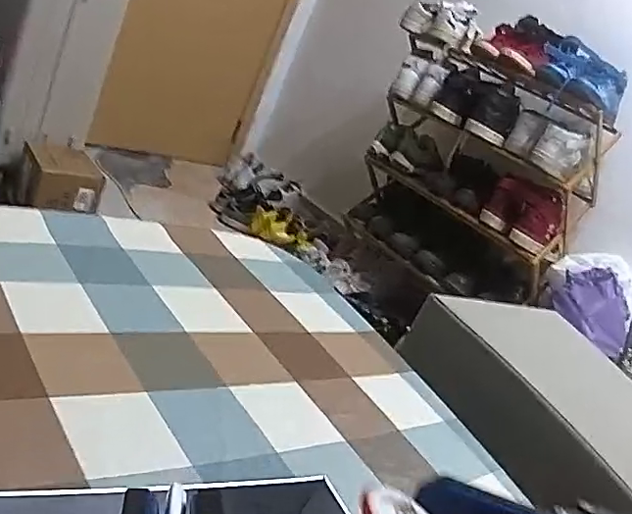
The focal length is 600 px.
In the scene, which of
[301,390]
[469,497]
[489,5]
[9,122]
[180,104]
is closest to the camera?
[469,497]

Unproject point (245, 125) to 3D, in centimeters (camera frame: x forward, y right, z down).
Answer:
(260.0, -28.9, -58.0)

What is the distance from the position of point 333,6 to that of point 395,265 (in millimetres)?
1235

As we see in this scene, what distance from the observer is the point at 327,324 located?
561 millimetres

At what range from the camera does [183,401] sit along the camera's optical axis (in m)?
0.36

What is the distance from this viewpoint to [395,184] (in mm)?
1984

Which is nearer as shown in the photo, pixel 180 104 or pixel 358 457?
pixel 358 457

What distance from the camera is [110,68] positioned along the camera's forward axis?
210.0cm

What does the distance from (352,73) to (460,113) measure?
2.714 ft

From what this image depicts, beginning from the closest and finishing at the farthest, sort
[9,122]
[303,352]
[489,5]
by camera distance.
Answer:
[303,352], [9,122], [489,5]

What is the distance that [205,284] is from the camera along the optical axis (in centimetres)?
52.2

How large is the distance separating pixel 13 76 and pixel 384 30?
4.533 ft

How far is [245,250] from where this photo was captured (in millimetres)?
637

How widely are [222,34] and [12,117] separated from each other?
110.2 centimetres

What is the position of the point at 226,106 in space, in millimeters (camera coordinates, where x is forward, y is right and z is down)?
(2507, -355, -645)

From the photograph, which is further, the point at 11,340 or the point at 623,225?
the point at 623,225

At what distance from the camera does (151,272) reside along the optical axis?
499mm

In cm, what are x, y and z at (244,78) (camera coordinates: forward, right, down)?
(249.0, -27.4, -76.0)

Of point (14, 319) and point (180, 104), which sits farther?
point (180, 104)

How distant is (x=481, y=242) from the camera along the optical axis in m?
1.74

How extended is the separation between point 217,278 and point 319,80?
6.714 ft

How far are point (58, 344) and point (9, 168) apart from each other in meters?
1.37

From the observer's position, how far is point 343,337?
0.55 metres
